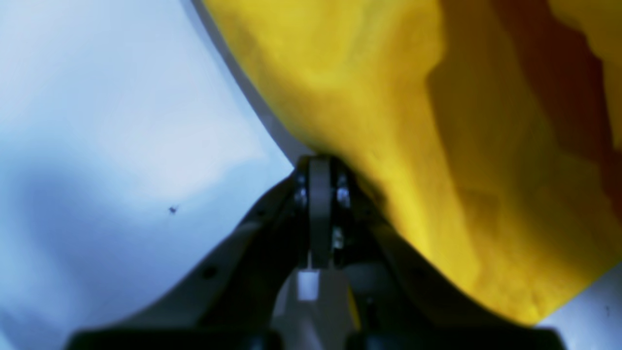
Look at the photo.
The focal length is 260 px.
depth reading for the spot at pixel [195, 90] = 10.9 centimeters
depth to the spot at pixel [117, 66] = 10.8 centimeters
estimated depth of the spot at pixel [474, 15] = 11.9 centimeters
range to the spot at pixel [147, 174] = 10.6 centimeters
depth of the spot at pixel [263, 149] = 10.9 centimeters
